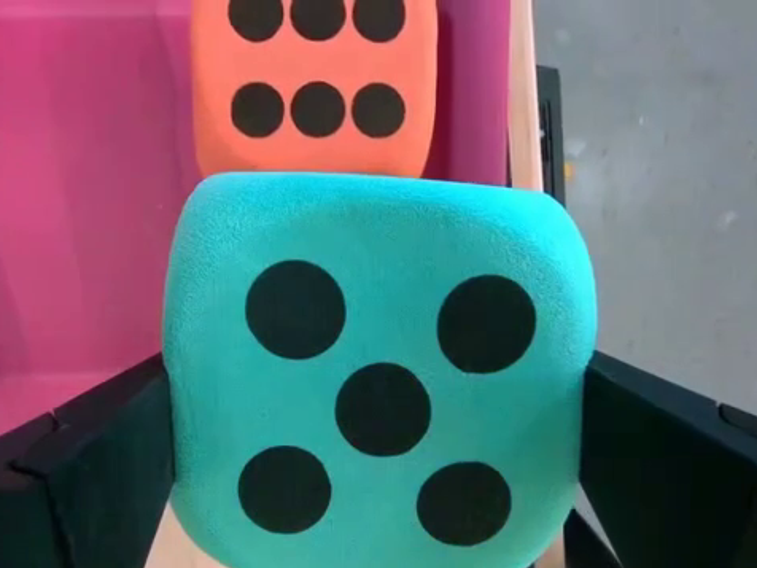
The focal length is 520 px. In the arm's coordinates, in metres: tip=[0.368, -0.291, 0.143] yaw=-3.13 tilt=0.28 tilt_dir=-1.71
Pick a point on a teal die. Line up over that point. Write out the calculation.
Teal die: at (379, 374)
Spot straight below the gripper: (381, 372)
Offset right in the picture ≈ -0.003 m
Offset up in the picture ≈ 0.005 m
Picture right, in the arm's axes = (cos(yaw), sin(yaw)) = (cos(-3.13), sin(-3.13)) = (-1.000, -0.012)
Picture up, in the arm's axes = (-sin(yaw), cos(yaw)) = (0.012, -1.000)
Move = offset right · picture right + offset up · picture up = -0.003 · (-1.000, -0.012) + 0.005 · (0.012, -1.000) = (0.003, -0.005) m
Goal = tip + move = (0.368, -0.291) + (0.003, -0.005) = (0.371, -0.296) m
Length of the move = √(0.003² + (-0.005)²) = 0.006 m
Lined up to begin with (within 0.02 m)? 0.006 < 0.02, so yes
